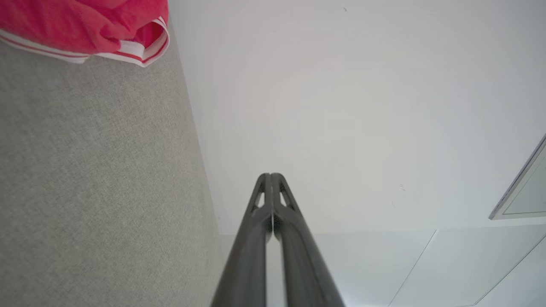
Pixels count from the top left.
How much distance separates the camera from pixel (46, 262)? Give it in centimetres.
13.2

What's the distance to the garment seen at (85, 25) from the camera position? Give it in centimetres.
11.5

Which of pixel (326, 19) and pixel (61, 119) is the camera farther from?
pixel (326, 19)

Could you estimate how much farther pixel (262, 45) is from the camera than pixel (101, 129)? Give it in centimetres.
31.5

Depth estimate for pixel (221, 145), please. Give it in centimetres.
64.4

Camera-to-pixel (229, 57) range? Give it in centimetres.
51.5

Estimate the true distance between the garment seen at (85, 25) and pixel (46, 262). Give it in centimetres.
15.6

what is distance between pixel (61, 119) and pixel (229, 57)
Give it in centimetres.
42.3

